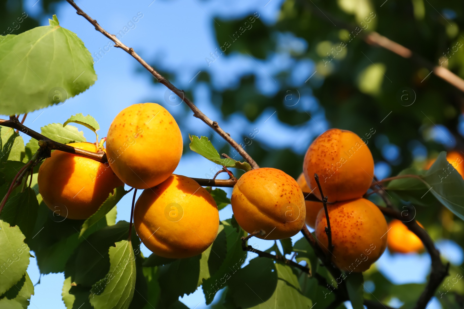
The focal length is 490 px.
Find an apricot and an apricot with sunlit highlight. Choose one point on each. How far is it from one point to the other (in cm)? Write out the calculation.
Apricot: at (75, 183), depth: about 25.7 cm
Apricot with sunlit highlight: at (144, 145), depth: about 23.9 cm
Difference in the image plane: about 4.4 cm
Depth difference = 25.7 - 23.9 = 1.8 cm
Straight-line distance = sqrt(difference in the image plane^2 + depth difference^2) = sqrt(4.4^2 + 1.8^2) = 4.8 cm
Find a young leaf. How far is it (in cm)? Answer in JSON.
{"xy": [214, 153], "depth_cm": 26.6}
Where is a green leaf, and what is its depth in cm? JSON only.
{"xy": [228, 261], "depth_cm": 30.1}
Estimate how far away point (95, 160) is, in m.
0.26
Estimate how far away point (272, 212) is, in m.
0.24
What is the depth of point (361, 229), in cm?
28.7
